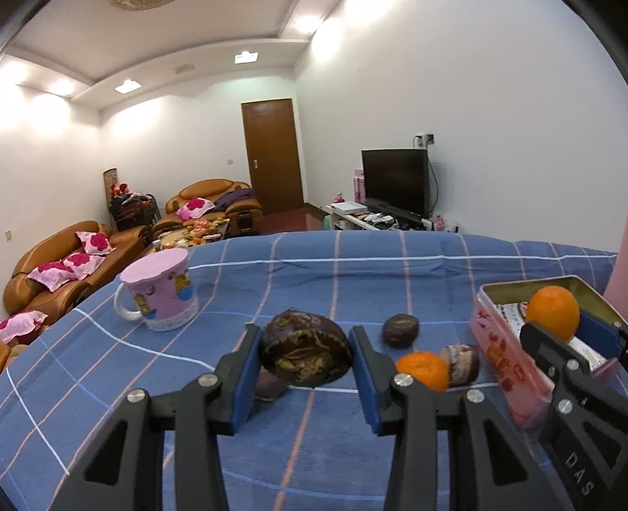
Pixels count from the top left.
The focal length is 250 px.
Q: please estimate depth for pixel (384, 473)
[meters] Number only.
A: 0.11
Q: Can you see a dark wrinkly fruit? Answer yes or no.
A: yes
